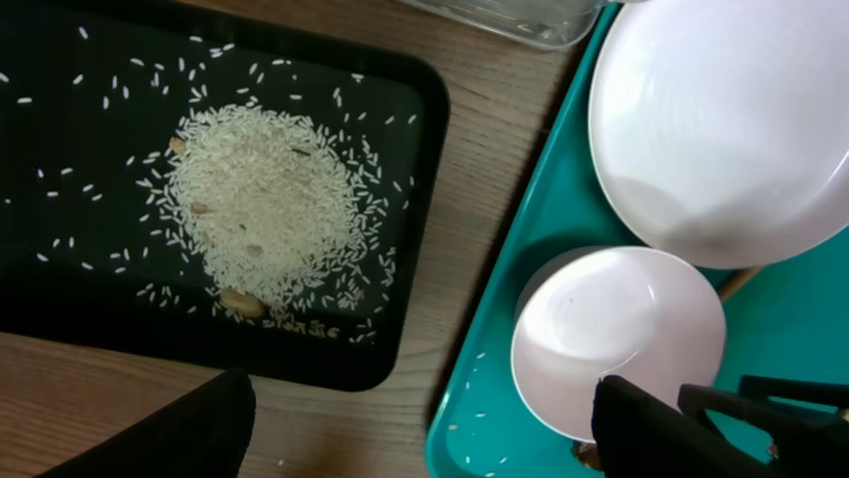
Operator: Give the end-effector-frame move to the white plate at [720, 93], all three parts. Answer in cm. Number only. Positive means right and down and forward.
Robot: 17.1, -4.0, 18.8
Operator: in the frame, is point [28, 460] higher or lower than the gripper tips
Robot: lower
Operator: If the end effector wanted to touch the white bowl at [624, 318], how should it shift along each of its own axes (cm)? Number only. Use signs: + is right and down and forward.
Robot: 12.9, 9.6, 15.8
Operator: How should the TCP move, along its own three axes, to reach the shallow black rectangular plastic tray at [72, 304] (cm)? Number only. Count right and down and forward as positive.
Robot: -22.2, 8.2, 15.2
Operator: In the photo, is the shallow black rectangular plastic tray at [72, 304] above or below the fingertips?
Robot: above
